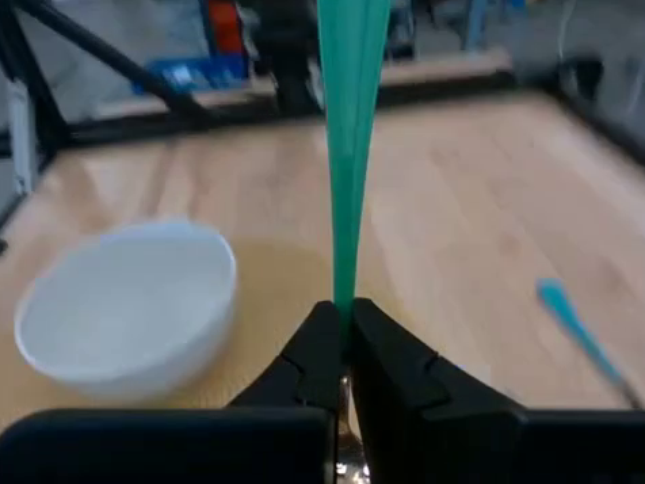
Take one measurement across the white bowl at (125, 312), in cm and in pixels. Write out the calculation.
Actual size ≈ 14.6 cm
Edge pixels: (16, 311), (231, 311)
Size in pixels = 231 - 16 = 215 px
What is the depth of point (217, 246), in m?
0.33
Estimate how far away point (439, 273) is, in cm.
38.2
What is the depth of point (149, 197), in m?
0.53
